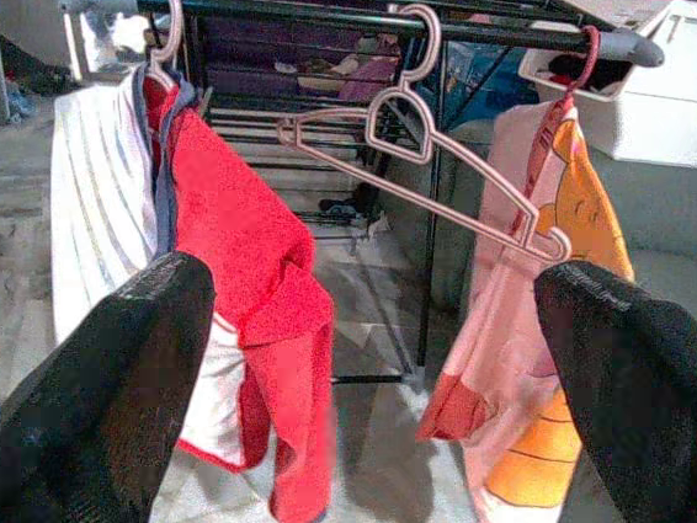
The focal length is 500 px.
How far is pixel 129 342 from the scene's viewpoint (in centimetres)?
6.7

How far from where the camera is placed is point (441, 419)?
664mm

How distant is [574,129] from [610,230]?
10.0 centimetres

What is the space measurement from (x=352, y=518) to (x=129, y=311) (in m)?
0.896

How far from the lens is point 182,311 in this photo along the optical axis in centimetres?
8.1

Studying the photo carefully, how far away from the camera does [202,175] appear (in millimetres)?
409

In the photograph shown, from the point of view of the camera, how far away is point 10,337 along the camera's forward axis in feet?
3.520

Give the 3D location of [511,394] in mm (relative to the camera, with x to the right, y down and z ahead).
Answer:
(177, 144, 551)

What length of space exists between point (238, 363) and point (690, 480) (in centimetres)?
43.6

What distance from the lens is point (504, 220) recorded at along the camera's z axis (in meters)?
0.555

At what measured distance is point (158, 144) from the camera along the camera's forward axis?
0.426 metres

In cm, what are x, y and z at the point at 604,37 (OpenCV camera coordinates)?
(26.8, -23.5, 52.0)

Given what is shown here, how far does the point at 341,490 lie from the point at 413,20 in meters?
0.777

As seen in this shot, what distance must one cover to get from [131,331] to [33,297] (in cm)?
134.5

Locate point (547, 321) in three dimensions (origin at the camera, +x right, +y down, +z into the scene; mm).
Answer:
(40, 12, 102)

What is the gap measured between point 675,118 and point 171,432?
1124 mm

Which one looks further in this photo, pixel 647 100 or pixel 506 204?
pixel 647 100

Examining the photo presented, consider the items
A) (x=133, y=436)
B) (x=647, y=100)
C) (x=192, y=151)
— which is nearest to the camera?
(x=133, y=436)

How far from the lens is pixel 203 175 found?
1.343ft

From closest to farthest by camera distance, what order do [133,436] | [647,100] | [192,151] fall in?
1. [133,436]
2. [192,151]
3. [647,100]

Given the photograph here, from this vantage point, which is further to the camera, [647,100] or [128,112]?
[647,100]

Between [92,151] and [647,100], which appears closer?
[92,151]

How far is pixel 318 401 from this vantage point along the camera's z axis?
43.3cm
